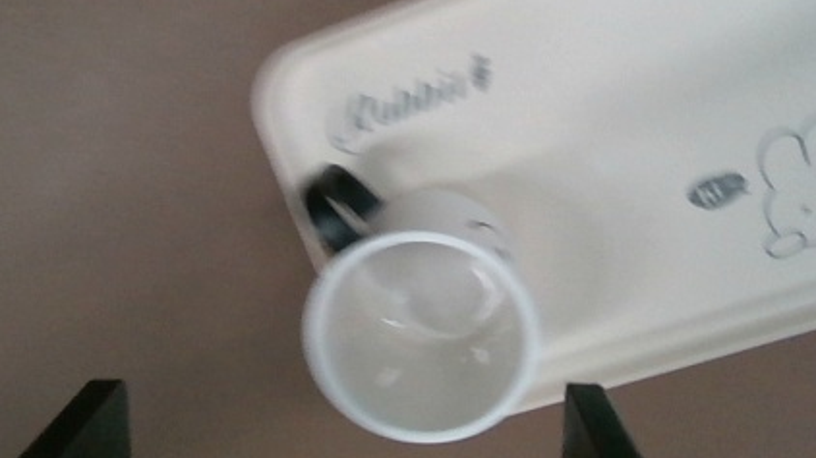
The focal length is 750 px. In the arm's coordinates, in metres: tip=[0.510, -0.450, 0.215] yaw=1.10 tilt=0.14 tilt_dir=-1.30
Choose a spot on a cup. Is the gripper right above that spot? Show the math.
Cup: pixel (420, 333)
Going straight down, the gripper lands at: (403, 230)
Offset right in the image ≈ 0.001 m
Offset up in the image ≈ -0.078 m
Image right, in the arm's axes = (cos(yaw), sin(yaw)) = (cos(1.10), sin(1.10)) = (0.454, 0.891)
Image up, in the arm's axes = (-sin(yaw), cos(yaw)) = (-0.891, 0.454)
Move = offset right × image right + offset up × image up = 0.001 × (0.454, 0.891) + (-0.078) × (-0.891, 0.454) = (0.070, -0.035) m
New position = tip + move = (0.510, -0.450) + (0.070, -0.035) = (0.580, -0.485) m
Length of the move = √(0.070² + (-0.035)²) = 0.078 m
Lined up (within 0.02 m)? 0.078 ≥ 0.02, so no
